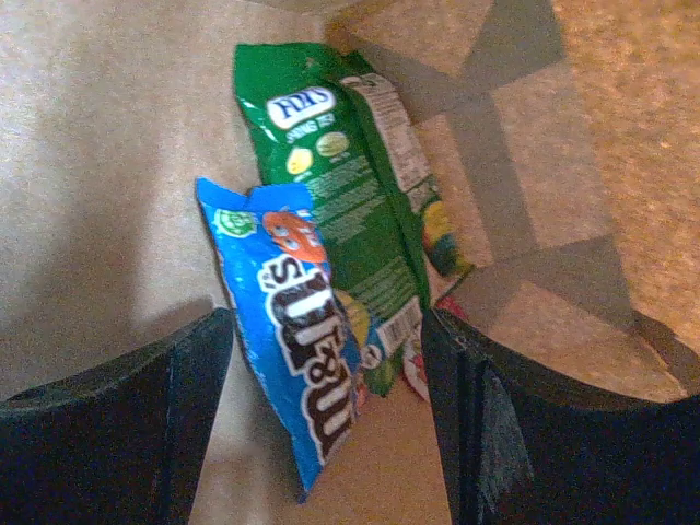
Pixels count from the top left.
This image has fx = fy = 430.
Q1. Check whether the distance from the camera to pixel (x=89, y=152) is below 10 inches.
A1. yes

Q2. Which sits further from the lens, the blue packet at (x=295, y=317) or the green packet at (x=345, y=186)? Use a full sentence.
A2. Depth comparison of the green packet at (x=345, y=186) and the blue packet at (x=295, y=317): the farther is the green packet.

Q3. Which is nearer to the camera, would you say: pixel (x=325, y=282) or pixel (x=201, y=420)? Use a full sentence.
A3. Comparing pixel (x=325, y=282) and pixel (x=201, y=420), the smaller distance from the camera belongs to pixel (x=201, y=420).

